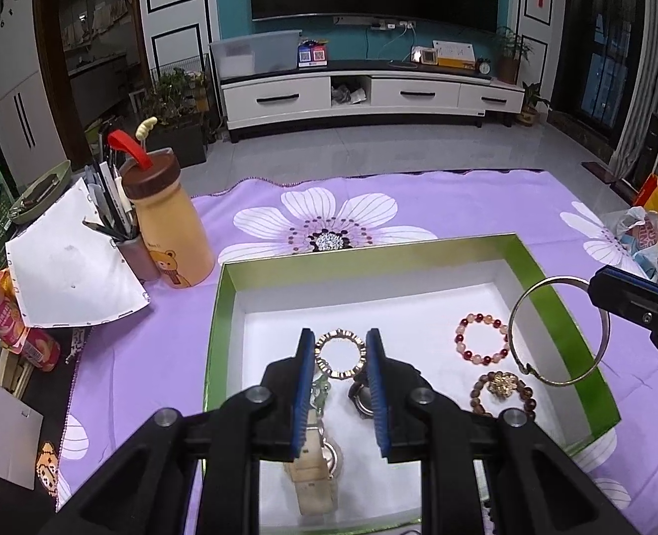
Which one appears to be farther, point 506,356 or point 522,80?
point 522,80

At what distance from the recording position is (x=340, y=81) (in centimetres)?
159.3

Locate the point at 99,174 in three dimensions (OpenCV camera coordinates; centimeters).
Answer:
(-28.1, -11.0, 28.2)

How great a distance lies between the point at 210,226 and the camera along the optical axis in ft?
1.305

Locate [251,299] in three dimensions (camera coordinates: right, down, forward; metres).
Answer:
(-0.073, 0.030, 0.280)

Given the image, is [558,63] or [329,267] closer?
[329,267]

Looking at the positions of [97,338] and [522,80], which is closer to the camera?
[97,338]

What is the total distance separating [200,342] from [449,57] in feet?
7.462

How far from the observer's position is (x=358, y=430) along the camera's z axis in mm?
215

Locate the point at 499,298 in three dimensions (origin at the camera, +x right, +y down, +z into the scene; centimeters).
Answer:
(18.3, 3.5, 29.3)

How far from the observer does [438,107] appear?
166.9 cm

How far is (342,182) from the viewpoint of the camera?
46.3cm

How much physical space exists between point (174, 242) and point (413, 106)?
180.8 cm

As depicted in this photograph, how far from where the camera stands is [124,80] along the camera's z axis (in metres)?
2.454

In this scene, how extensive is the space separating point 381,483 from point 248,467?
0.597 feet

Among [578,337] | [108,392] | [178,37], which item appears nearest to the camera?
[578,337]

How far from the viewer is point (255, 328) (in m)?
0.283

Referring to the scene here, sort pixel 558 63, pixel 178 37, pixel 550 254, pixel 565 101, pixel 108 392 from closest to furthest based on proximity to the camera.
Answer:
pixel 108 392
pixel 550 254
pixel 178 37
pixel 558 63
pixel 565 101

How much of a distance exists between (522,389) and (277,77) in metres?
1.703

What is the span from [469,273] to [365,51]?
1.960 metres

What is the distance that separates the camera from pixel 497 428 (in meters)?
0.065

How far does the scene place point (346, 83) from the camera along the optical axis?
161.1 centimetres

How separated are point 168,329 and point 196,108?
1.739m
